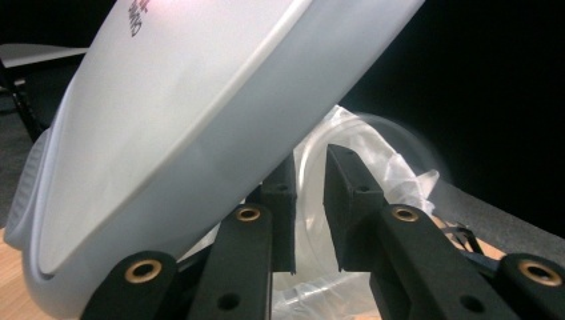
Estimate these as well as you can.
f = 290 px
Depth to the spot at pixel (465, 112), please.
97.2 centimetres
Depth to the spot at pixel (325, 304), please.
13.2 centimetres
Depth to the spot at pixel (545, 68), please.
81.0 centimetres
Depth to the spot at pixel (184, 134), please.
5.4 centimetres
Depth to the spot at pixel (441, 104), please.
98.6 centimetres
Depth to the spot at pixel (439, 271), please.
5.3 centimetres
